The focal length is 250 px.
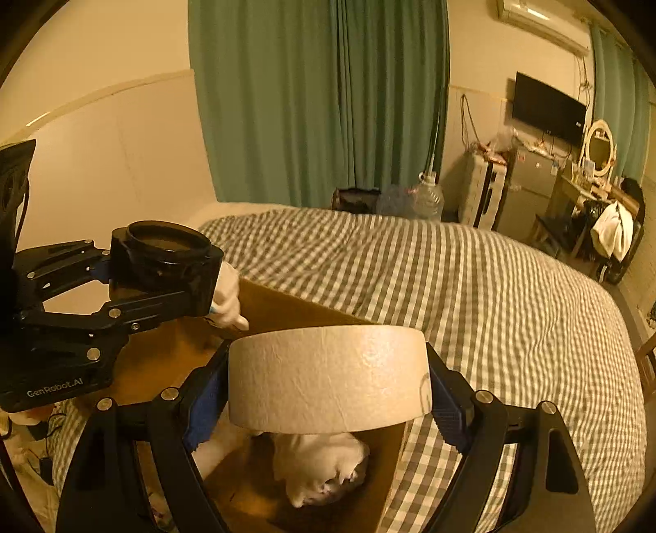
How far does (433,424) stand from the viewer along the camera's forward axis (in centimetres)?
20.3

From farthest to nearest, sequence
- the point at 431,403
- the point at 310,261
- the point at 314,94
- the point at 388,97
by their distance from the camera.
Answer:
1. the point at 388,97
2. the point at 314,94
3. the point at 310,261
4. the point at 431,403

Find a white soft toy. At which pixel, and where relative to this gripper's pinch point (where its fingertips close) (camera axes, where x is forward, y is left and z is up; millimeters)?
(324, 463), offset (3, 3, -87)

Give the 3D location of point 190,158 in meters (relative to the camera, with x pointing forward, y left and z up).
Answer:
(0.740, 0.485, 0.414)

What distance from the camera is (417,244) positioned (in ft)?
1.423

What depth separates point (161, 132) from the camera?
0.584 m

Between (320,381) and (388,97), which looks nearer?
(320,381)

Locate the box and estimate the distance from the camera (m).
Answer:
(304, 312), 0.214 m

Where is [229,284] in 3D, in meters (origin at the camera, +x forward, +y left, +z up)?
(0.196, 0.080, -0.008)

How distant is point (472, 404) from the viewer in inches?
2.58

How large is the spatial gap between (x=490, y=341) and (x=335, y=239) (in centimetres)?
36.4

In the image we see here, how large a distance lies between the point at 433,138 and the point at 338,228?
1.928 m

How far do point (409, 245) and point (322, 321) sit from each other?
0.931ft

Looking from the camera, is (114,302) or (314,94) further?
(314,94)

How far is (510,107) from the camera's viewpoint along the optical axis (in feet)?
4.252

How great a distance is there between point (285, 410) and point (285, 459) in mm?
129

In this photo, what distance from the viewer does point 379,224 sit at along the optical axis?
608 millimetres

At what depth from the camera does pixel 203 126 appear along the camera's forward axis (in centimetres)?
75.5

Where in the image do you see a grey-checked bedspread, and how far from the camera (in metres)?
[472,287], 0.349 metres

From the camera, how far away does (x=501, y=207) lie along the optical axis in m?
1.546
